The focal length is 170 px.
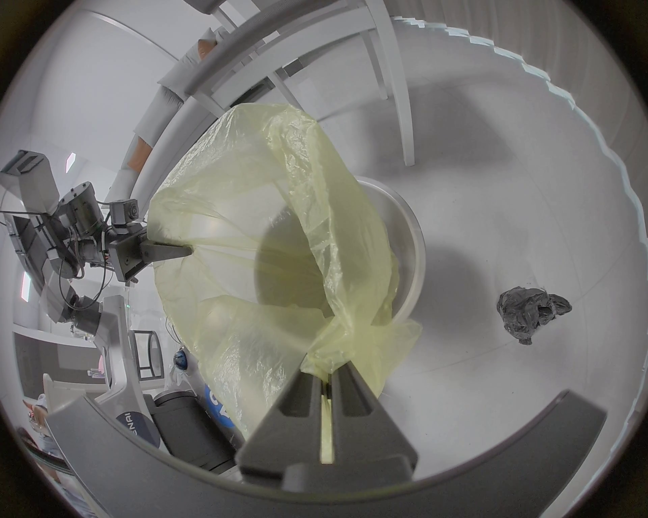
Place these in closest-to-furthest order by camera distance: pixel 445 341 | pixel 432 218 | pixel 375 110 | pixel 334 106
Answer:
1. pixel 445 341
2. pixel 432 218
3. pixel 375 110
4. pixel 334 106

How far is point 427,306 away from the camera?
337 millimetres

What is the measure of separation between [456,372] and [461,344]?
6.3 centimetres

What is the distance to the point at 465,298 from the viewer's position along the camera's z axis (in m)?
0.302

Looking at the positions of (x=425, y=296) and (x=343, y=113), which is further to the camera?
(x=343, y=113)

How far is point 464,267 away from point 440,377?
244 mm

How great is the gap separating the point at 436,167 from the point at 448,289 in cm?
31.6

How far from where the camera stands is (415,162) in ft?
1.341

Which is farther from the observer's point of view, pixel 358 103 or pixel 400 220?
pixel 358 103

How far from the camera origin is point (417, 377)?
0.309 metres

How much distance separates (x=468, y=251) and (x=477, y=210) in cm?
10.5

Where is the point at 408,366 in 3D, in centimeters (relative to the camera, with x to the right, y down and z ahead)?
(18.7, 23.3, 32.5)

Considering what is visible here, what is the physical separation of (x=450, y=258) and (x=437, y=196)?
6.21 inches

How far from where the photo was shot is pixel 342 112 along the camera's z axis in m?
0.580

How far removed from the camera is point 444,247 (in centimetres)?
34.3

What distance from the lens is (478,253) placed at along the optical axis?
30.4 centimetres

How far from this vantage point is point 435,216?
0.364m

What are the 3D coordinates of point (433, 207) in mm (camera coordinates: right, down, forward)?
(266, -125, 368)

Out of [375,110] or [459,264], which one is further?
[375,110]

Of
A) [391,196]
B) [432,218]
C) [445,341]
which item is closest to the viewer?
[391,196]

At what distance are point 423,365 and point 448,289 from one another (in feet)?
0.566

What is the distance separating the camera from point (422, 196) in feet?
1.265

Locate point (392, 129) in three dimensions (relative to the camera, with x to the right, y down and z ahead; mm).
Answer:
(223, -420, 461)
